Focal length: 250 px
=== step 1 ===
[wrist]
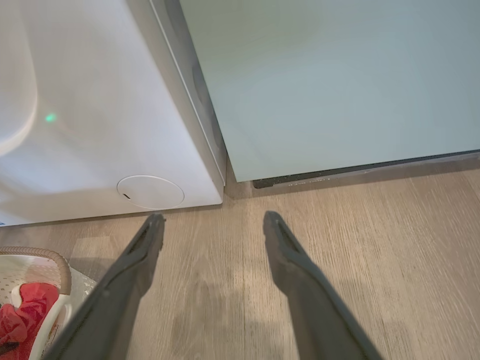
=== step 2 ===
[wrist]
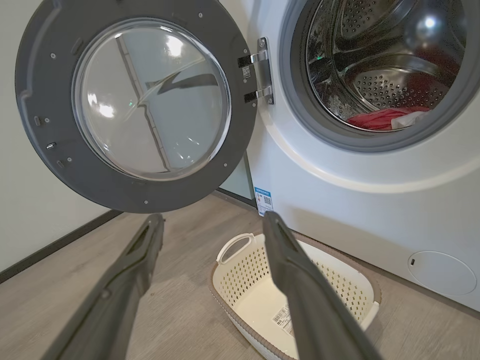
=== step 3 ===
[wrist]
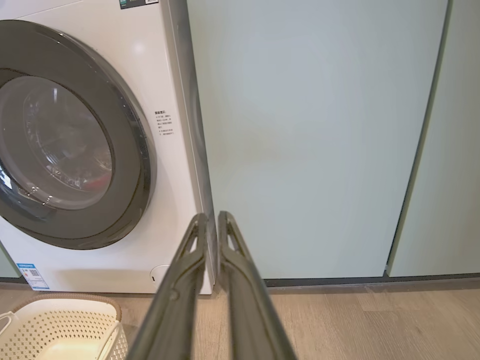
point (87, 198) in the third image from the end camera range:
41.5 cm
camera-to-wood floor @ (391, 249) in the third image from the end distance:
38.3 cm
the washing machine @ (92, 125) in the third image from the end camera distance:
26.9 cm
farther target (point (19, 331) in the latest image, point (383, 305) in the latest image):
point (383, 305) in the latest image
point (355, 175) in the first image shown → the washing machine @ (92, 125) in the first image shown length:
43.2 cm
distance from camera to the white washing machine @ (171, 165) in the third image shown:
51.8 cm
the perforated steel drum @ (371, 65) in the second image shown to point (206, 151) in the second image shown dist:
53.5 cm
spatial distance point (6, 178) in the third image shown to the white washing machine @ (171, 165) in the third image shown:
43.8 cm
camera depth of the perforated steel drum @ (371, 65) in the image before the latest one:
71.2 cm
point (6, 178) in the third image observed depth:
53.3 cm
